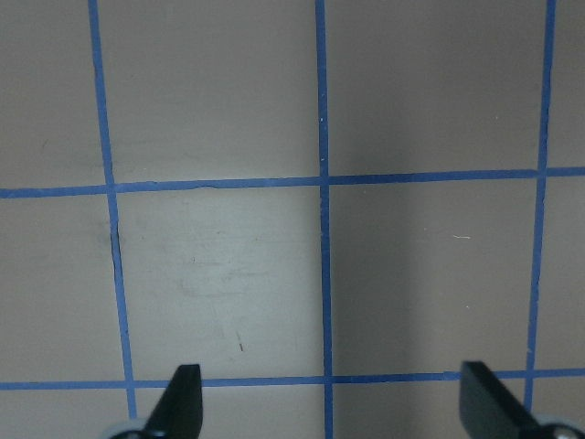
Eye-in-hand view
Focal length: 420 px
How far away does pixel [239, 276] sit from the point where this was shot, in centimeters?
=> Approx. 49.0 cm
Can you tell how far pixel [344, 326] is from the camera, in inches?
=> Approx. 19.6 in
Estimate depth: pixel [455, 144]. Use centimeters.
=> Approx. 46.3 cm
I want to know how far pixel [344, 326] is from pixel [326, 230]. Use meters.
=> Approx. 0.117 m
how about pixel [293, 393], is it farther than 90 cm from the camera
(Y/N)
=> N
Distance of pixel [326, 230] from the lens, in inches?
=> Approx. 18.9 in
